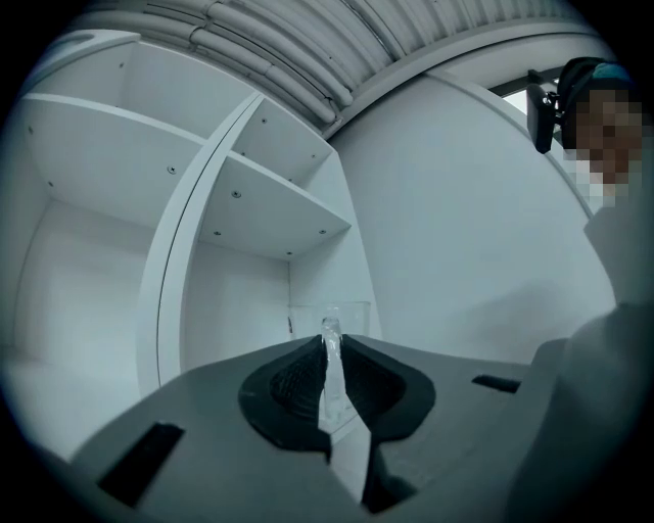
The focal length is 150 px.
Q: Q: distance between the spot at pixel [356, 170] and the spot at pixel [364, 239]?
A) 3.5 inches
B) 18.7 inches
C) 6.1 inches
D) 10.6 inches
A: B
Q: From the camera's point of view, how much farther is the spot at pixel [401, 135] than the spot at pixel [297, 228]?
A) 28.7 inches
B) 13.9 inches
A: B
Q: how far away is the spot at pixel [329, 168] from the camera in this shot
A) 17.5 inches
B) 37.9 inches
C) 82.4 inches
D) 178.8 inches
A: A
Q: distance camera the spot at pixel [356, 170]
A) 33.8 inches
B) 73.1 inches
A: A
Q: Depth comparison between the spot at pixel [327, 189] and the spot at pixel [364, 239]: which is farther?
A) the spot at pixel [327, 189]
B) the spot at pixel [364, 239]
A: B
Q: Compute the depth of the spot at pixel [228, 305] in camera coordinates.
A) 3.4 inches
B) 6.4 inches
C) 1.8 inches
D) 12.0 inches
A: D
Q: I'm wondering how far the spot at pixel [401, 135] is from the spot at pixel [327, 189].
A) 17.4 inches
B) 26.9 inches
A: B
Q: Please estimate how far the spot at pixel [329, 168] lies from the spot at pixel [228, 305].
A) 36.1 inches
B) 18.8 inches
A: B
